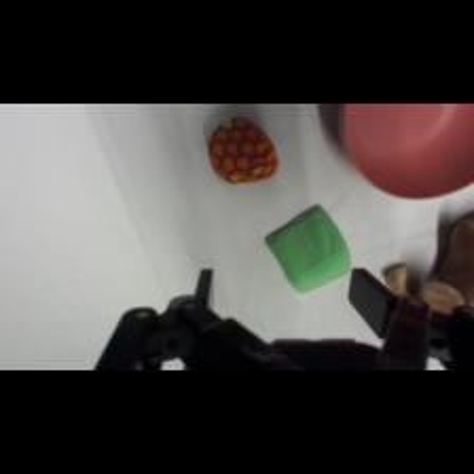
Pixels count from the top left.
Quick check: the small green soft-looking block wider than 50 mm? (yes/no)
yes

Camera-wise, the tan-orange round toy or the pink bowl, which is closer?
tan-orange round toy

